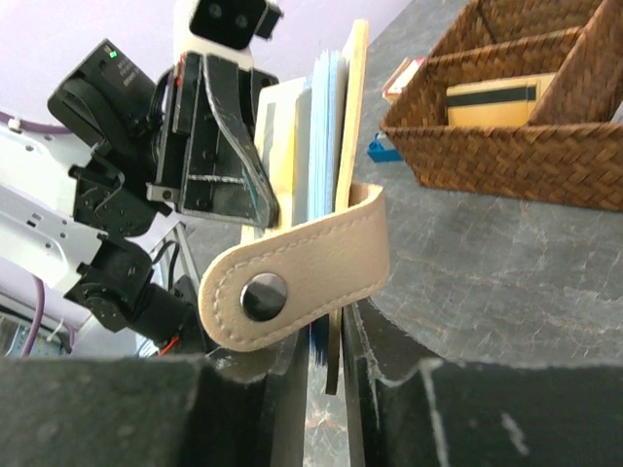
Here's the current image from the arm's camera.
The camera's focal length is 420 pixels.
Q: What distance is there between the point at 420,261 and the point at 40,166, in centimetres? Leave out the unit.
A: 32.3
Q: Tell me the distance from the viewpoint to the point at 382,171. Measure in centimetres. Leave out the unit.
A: 47.9
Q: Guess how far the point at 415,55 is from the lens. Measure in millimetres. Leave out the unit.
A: 606
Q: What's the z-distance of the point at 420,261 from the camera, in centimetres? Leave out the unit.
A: 36.0
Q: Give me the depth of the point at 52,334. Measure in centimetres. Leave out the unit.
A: 79.7
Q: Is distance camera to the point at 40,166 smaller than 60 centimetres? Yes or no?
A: Yes
